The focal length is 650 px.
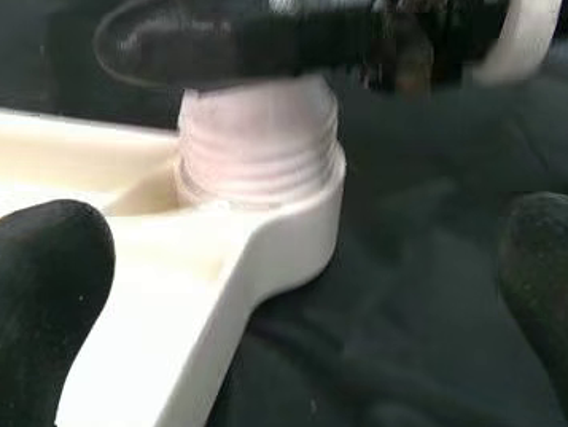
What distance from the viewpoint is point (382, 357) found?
0.646ft

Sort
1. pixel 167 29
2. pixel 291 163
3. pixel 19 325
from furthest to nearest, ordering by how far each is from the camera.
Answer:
pixel 291 163
pixel 167 29
pixel 19 325

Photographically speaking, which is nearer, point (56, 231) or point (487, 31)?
point (56, 231)

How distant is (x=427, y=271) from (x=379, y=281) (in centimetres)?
1.7

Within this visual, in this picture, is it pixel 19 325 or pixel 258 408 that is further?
pixel 258 408

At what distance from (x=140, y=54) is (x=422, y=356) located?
120 millimetres

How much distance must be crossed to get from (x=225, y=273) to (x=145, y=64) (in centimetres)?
6.1

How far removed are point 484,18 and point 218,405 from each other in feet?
0.410

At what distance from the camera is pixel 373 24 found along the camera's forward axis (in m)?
0.142

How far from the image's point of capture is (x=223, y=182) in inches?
7.25

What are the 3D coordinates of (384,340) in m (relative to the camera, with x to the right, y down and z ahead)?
(0.030, 0.039, 0.202)

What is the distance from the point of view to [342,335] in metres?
0.204

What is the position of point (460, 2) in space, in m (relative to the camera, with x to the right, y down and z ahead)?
(0.040, -0.048, 0.148)

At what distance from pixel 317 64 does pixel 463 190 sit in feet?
0.404

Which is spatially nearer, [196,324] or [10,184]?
[196,324]

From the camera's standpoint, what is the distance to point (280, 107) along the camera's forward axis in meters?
0.173

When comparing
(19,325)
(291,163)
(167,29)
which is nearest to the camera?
(19,325)

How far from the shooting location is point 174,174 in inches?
7.88

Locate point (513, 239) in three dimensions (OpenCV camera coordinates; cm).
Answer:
(3.2, 0.4, 9.3)

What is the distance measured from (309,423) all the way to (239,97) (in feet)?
0.296

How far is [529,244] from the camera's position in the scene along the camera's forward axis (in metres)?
0.090

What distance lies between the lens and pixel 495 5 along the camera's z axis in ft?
0.492

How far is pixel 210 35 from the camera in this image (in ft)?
0.443
